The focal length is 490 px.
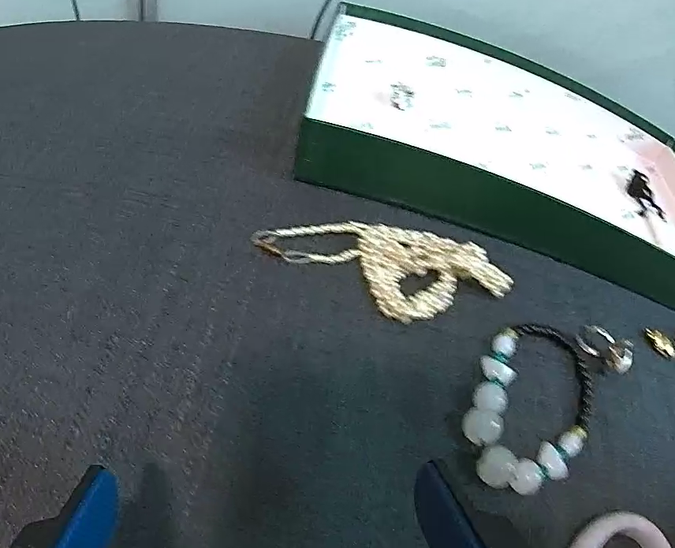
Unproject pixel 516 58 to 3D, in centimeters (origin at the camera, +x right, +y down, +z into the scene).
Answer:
(15.4, -18.4, 36.1)

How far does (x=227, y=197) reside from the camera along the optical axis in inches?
8.49

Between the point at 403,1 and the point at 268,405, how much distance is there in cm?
36.7

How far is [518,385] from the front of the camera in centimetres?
18.6

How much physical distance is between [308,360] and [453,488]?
0.084m

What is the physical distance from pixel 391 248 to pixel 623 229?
128 millimetres

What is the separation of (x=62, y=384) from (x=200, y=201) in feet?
0.340

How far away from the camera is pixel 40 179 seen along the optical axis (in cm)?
20.2

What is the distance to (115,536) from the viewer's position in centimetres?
11.4

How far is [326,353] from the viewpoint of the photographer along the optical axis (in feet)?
0.569

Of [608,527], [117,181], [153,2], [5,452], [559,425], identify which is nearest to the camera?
[5,452]

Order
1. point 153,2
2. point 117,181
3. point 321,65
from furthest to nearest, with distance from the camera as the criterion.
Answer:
1. point 153,2
2. point 321,65
3. point 117,181

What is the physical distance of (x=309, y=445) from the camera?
0.149 m

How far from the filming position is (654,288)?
0.245 meters

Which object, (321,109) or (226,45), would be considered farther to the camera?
(226,45)

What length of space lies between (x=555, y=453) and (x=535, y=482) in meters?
0.016

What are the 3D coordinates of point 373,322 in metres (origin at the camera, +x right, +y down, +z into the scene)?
(0.014, 0.019, 0.188)

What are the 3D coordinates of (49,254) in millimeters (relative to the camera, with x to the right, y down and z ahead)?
(-117, -12, 174)

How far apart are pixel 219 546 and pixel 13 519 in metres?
0.066

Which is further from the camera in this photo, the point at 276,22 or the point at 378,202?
the point at 276,22

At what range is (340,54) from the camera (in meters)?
0.350

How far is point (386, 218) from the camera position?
0.230 meters

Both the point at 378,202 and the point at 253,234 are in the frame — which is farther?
the point at 378,202
